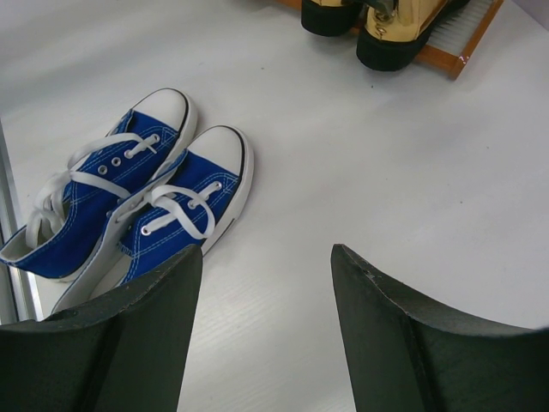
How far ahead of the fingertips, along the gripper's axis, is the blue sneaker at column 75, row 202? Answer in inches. 4.9 in
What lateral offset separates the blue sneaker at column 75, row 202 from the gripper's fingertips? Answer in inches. left 7.2 in
